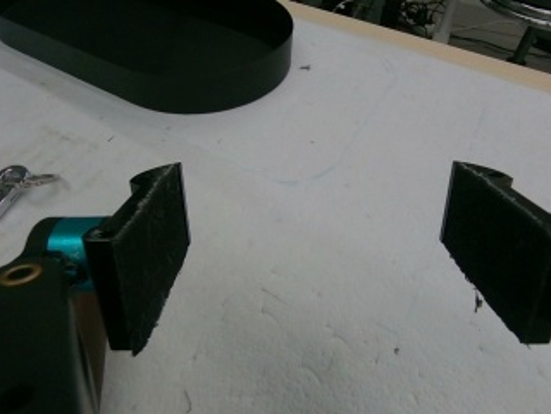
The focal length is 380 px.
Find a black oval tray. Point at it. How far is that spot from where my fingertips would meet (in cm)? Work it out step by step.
Where the fingertips would meet: pixel (314, 228), depth: about 11.2 cm
Black oval tray: pixel (188, 56), depth: about 31.1 cm
Ahead = object depth - fingertip depth = 31.1 - 11.2 = 19.9 cm
Right of the fingertips: about -8.9 cm
Down from the fingertips: about -13.2 cm
Straight-line distance = sqrt(ahead^2 + right^2 + down^2) = sqrt(19.9^2 + (-8.9)^2 + (-13.2)^2) = 25.5 cm
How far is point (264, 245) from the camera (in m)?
0.19
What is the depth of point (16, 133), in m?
0.24
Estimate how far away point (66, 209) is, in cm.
20.4
